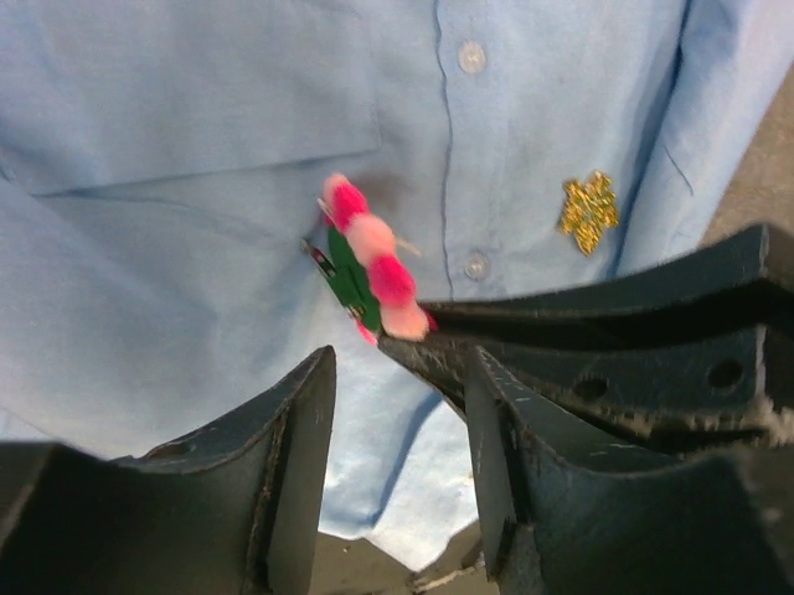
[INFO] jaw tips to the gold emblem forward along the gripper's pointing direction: 12.0 cm.
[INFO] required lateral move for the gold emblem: Right.
